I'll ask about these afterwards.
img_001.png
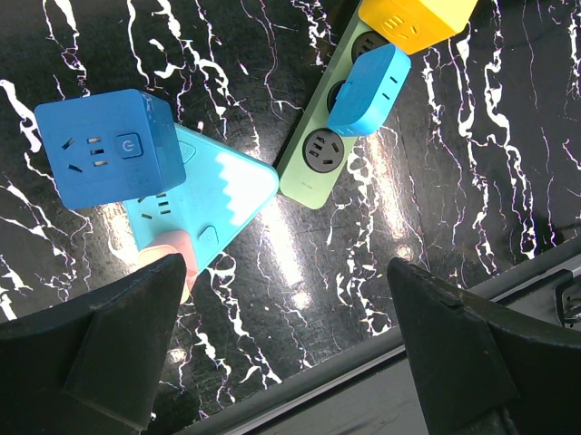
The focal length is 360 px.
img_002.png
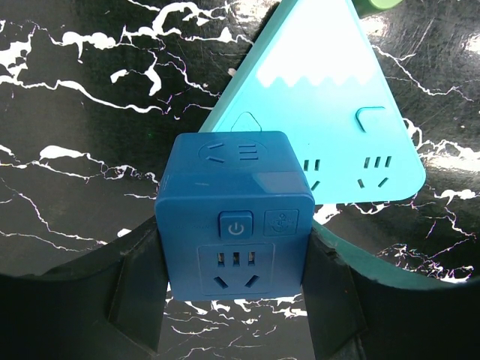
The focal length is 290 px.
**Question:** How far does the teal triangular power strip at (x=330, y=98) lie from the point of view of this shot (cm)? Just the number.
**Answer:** 14.7

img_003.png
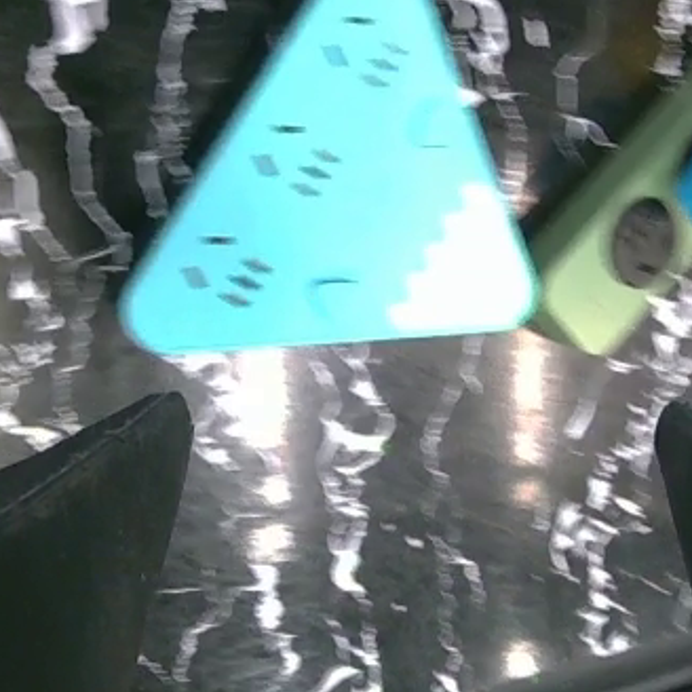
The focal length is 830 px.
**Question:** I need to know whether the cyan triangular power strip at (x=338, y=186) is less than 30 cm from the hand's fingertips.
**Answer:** yes

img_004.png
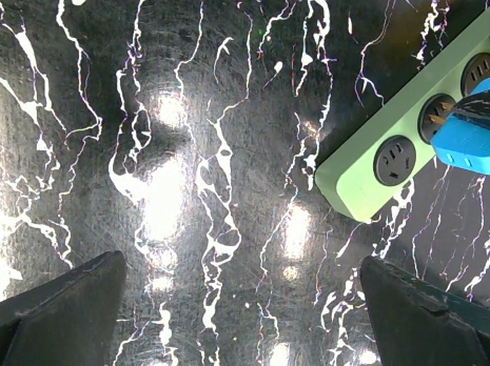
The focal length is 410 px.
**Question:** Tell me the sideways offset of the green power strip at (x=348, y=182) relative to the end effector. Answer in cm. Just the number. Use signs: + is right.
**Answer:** +6.9

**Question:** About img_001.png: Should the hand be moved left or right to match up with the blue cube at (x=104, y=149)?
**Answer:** left

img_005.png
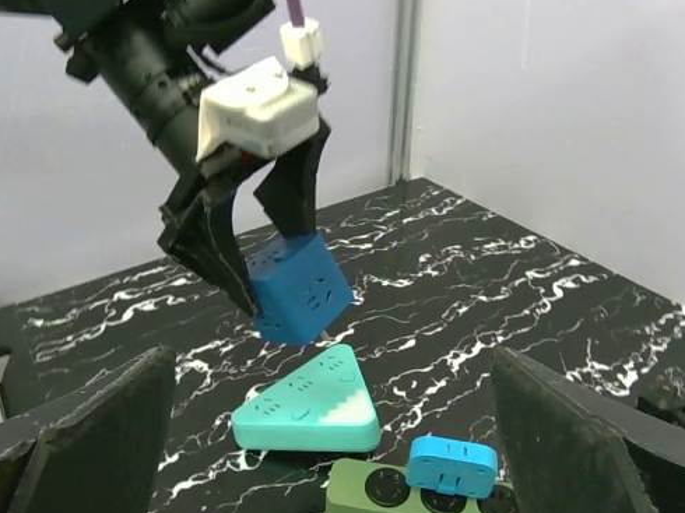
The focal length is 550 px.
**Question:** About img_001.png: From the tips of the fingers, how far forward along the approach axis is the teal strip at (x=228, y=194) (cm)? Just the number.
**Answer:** 10.5

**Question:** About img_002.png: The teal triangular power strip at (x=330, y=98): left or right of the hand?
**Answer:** right

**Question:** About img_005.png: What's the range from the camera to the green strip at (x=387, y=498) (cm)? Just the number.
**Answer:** 43.4

